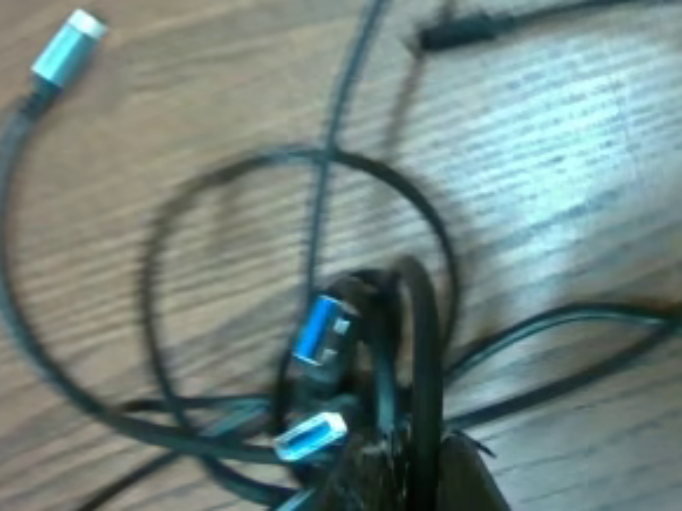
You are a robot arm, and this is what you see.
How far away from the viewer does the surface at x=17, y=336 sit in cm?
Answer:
about 29.8 centimetres
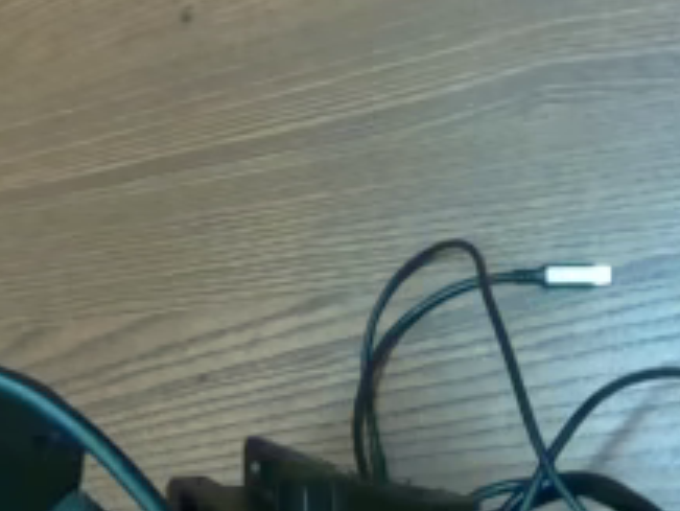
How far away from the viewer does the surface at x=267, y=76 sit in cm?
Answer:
about 57.9 centimetres
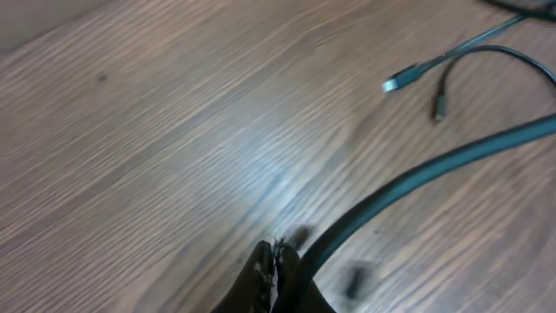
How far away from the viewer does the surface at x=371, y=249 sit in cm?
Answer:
about 24.9 centimetres
